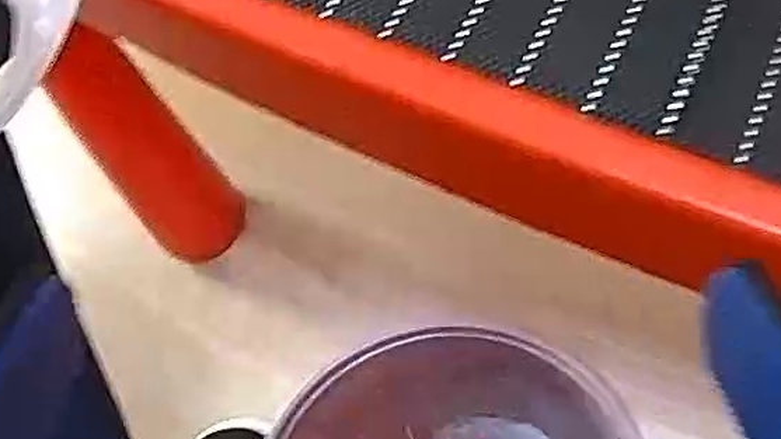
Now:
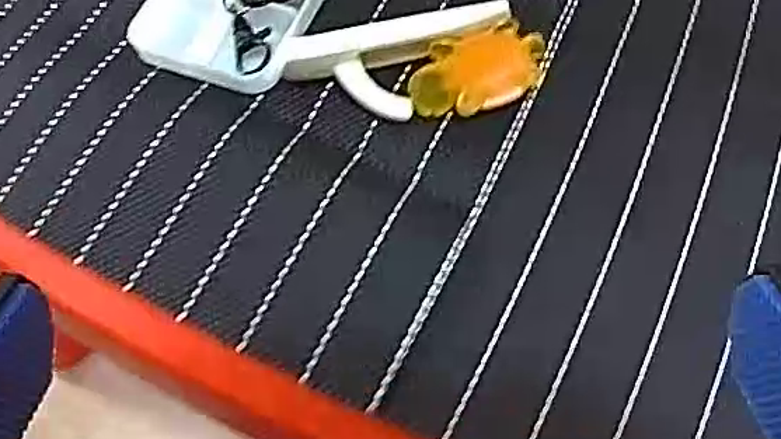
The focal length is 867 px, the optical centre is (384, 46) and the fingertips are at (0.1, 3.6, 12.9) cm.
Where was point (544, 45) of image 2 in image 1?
out of view
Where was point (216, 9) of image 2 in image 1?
out of view
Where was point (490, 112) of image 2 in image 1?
out of view
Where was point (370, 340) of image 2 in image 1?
[653, 68]
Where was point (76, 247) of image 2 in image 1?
[322, 2]
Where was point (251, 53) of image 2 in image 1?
out of view
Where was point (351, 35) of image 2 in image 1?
out of view
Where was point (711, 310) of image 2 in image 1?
out of view
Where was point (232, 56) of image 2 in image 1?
out of view
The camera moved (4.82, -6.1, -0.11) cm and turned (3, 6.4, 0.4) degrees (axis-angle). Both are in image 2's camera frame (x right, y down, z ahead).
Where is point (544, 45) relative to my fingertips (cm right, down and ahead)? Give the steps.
Match in image 1: out of view, so can't triangulate
Depth by eye ≈ 26.6 cm
Right of the camera = (x - centre x) * depth / focal length = (544 - 384) * 26.6 / 867 = 4.9 cm
Down from the camera = (y - centre y) * depth / focal length = (45 - 46) * 26.6 / 867 = 0.0 cm
From the fingertips = (right, down, depth) - fingertips = (4.9, 0.0, 26.6) - (0.1, 3.6, 12.9) = (4.8, -3.6, 13.7) cm
If I closed now, would that point be between the fingertips? no
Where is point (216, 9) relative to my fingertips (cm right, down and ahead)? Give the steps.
Match in image 1: out of view, so can't triangulate
Depth by eye ≈ 29.2 cm
Right of the camera = (x - centre x) * depth / focal length = (216 - 384) * 29.2 / 867 = -5.7 cm
Down from the camera = (y - centre y) * depth / focal length = (9 - 46) * 29.2 / 867 = -1.2 cm
From the fingertips = (right, down, depth) - fingertips = (-5.7, -1.2, 29.2) - (0.1, 3.6, 12.9) = (-5.8, -4.8, 16.3) cm
If I closed now, would that point be between the fingertips? no
